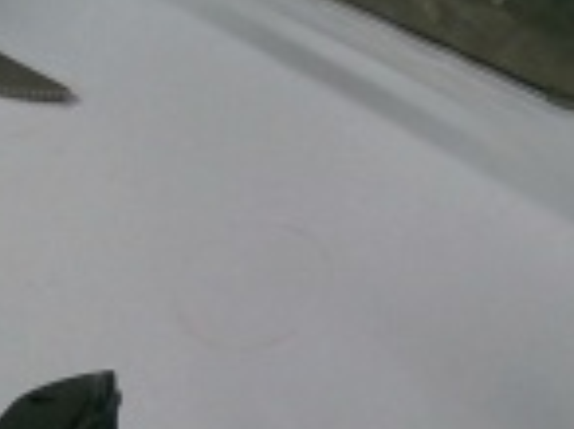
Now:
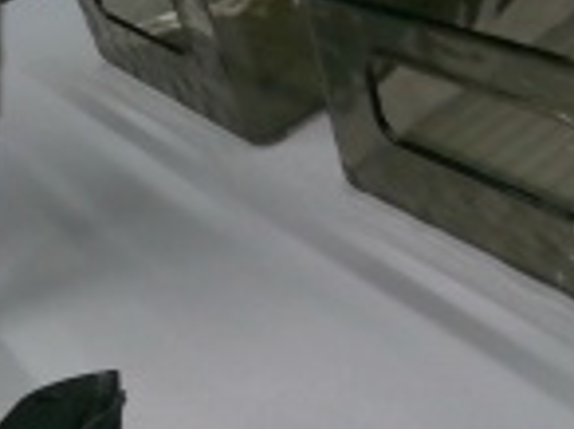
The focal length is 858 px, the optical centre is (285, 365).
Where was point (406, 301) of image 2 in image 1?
[301, 69]
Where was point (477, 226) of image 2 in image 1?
out of view
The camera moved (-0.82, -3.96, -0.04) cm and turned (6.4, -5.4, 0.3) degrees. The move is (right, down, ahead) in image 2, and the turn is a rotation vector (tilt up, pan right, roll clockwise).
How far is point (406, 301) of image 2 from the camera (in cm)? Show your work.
In image 1: (301, 69)
Lens distortion: small
Corrected for the turn = (301, 69) rotated by (-6.4, 5.4, -0.3) degrees = (379, 171)
Parallax in y = 171 − 301 = -130 px
Pixels from centre = 171 − 365 = -194 px
Depth = (focal length × move down − pixels from centre × move ahead) ÷ parallax = (858 × (-3.96) − (-194) × (-0.04)) ÷ (-130) = (-3397.68 − 7.76) ÷ (-130) = -3405.44 ÷ (-130) = 26.2 cm
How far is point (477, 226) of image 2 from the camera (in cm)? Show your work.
In image 1: out of view, so can't triangulate
Depth by eye ≈ 25.7 cm
